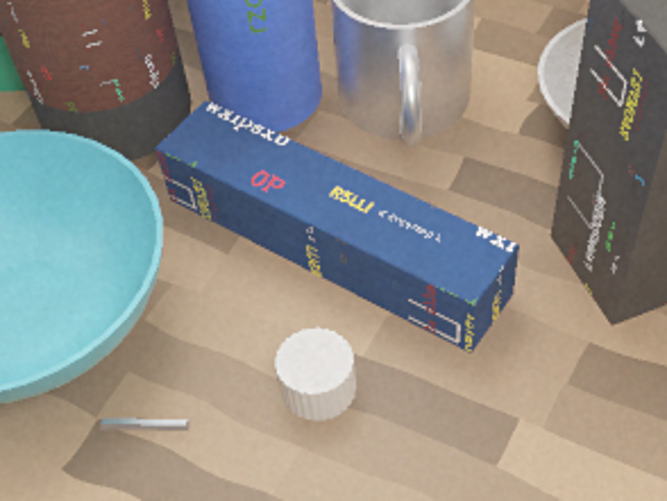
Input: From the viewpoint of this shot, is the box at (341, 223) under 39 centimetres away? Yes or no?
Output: no
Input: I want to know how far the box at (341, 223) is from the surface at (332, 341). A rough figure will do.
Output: about 6 centimetres
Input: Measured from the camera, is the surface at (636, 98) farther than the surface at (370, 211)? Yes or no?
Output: no
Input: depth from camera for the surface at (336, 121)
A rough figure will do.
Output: about 59 centimetres
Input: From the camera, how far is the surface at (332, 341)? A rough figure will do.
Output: about 46 centimetres
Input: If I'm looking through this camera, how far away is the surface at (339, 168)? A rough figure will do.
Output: about 51 centimetres
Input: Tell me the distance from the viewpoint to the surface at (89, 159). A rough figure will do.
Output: about 52 centimetres
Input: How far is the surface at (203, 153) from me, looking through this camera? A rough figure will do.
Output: about 52 centimetres
